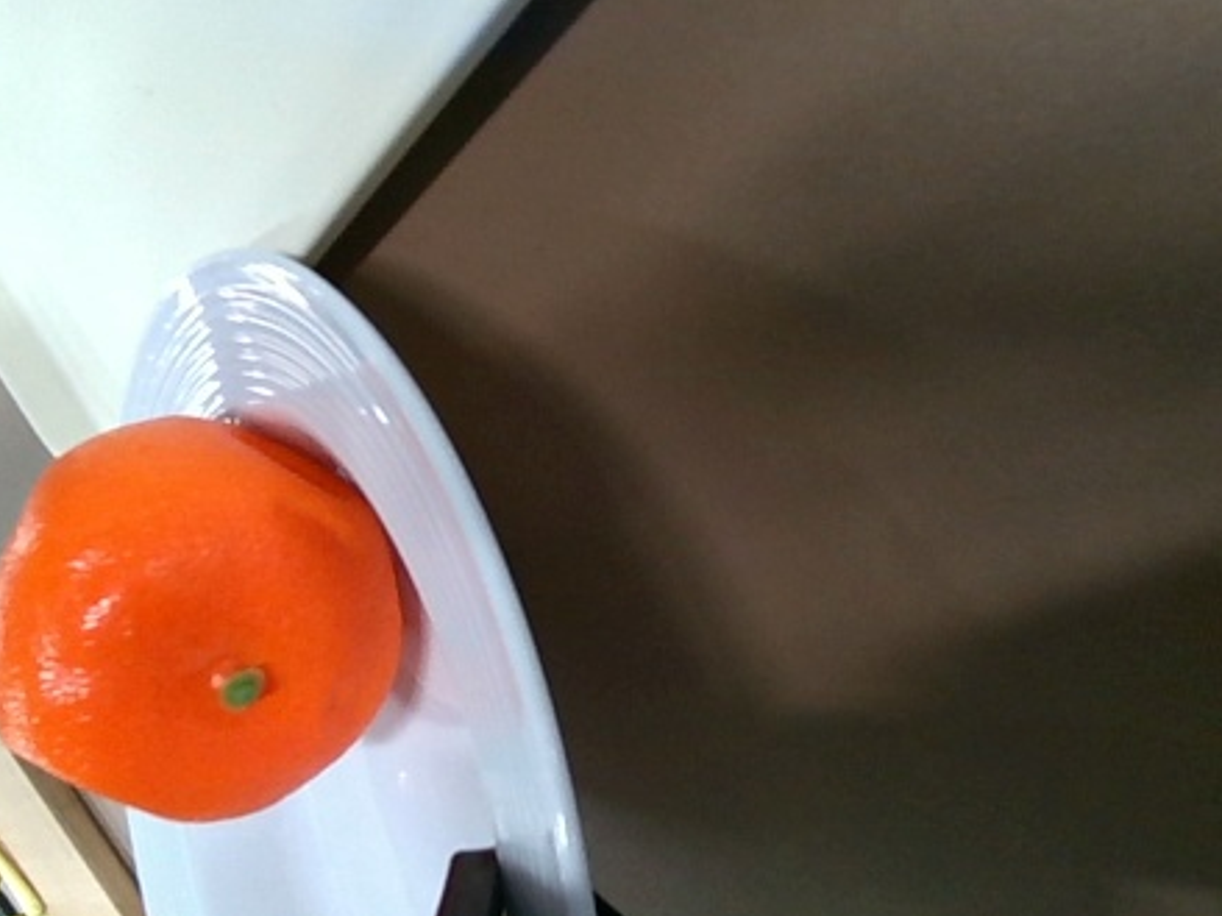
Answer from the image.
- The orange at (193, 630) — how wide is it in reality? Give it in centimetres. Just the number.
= 6.5
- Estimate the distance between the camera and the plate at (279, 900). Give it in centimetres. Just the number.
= 26.0
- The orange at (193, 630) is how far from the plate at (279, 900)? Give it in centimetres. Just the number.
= 12.4
